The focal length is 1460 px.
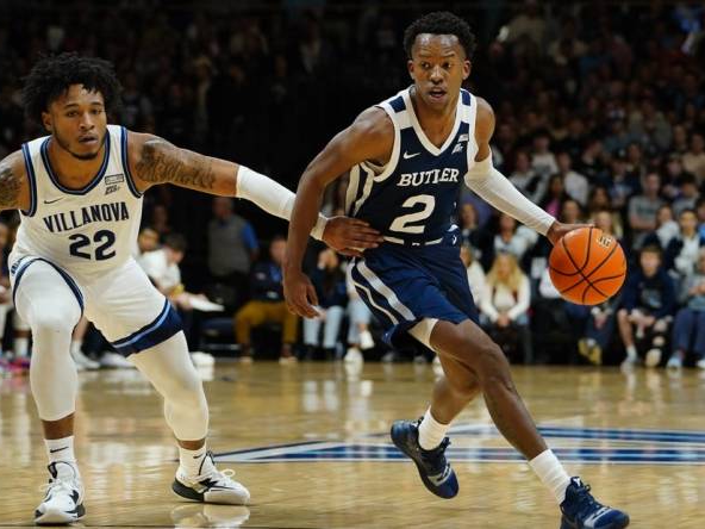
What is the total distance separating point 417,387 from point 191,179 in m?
6.66

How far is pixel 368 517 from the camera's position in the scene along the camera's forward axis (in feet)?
18.0

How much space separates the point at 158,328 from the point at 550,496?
1.73m

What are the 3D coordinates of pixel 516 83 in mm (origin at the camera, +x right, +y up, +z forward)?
(1995, 2199, 17816)

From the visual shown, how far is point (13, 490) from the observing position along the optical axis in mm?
6199

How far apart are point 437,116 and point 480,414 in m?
4.32

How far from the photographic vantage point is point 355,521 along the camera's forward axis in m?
5.40

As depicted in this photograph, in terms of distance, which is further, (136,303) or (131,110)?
(131,110)

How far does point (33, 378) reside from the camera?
547 centimetres

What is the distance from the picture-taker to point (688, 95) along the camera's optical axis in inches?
673

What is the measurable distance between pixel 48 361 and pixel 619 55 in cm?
1358

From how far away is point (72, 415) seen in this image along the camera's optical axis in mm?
5621

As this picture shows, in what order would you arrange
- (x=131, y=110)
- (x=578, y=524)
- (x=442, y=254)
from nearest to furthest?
(x=578, y=524), (x=442, y=254), (x=131, y=110)

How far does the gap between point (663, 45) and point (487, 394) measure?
44.8 ft

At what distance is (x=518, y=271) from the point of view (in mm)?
14878

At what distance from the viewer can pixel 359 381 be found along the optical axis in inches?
501

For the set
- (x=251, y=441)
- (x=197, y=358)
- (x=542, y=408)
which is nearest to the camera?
(x=251, y=441)

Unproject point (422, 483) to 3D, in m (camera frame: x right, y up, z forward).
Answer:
(0.31, -0.97, 6.46)

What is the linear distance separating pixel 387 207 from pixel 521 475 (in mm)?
1550

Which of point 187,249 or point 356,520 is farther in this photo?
point 187,249

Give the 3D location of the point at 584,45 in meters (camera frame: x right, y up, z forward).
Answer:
(2.88, 2.72, 18.23)

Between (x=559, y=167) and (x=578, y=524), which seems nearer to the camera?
(x=578, y=524)

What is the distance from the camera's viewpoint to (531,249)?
50.9 feet
